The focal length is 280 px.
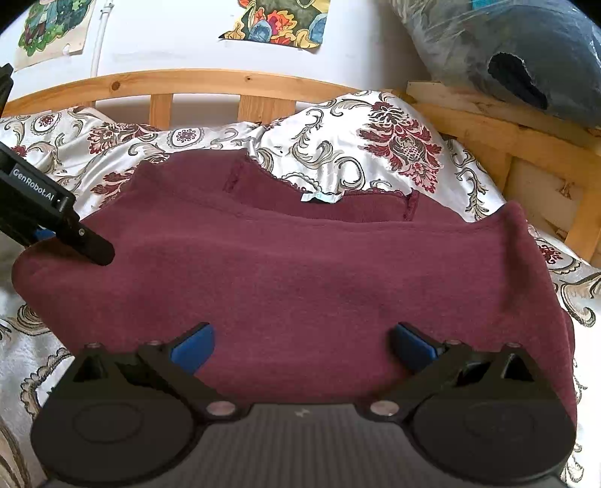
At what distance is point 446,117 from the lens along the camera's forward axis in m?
0.438

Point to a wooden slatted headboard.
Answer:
[210,85]

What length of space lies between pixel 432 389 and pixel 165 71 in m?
0.615

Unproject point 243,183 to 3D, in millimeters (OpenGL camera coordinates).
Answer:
(-71, 91, -305)

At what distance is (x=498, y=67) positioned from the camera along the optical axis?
244mm

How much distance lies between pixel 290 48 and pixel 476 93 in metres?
0.410

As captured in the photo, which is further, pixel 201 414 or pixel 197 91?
pixel 197 91

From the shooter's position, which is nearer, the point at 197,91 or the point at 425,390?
the point at 425,390

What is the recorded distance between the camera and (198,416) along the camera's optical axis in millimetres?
55

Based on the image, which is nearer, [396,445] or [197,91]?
[396,445]

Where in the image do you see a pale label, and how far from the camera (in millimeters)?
[322, 197], 309 millimeters

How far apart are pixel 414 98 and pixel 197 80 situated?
0.484 meters

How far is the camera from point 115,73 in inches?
15.92

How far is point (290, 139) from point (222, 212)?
0.234m

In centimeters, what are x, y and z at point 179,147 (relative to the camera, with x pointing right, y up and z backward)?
(-21.0, 19.3, -40.7)

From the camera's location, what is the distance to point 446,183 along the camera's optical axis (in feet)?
1.208

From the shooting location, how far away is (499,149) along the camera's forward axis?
336 mm

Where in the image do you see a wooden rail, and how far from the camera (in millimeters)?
(526, 142), 286 millimeters

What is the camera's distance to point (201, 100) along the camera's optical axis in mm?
475

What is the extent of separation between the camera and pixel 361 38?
512 mm
